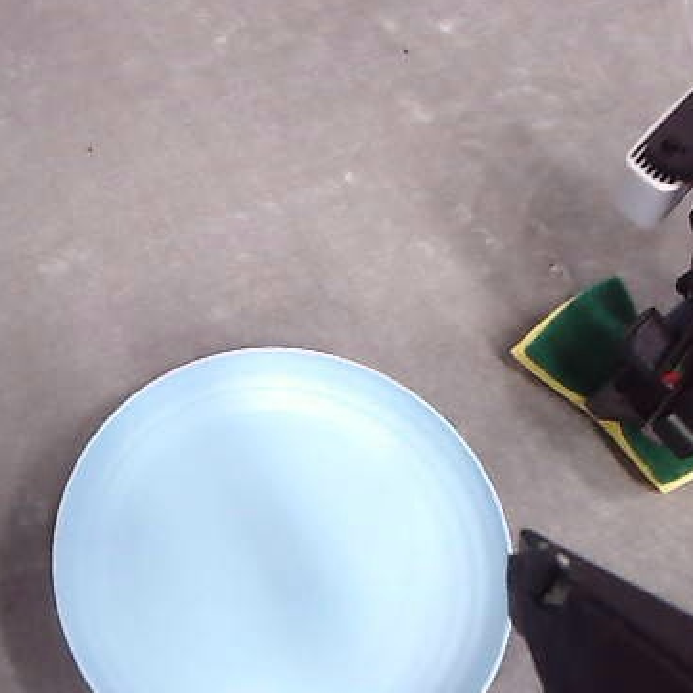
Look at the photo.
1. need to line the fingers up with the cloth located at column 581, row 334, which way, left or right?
Right!
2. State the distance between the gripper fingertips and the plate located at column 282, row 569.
Looks like 267 millimetres.
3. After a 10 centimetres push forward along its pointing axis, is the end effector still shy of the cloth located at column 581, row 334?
Yes
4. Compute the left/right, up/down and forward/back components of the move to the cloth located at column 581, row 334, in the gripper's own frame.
It's 169 millimetres right, 55 millimetres down and 300 millimetres forward in the gripper's frame.
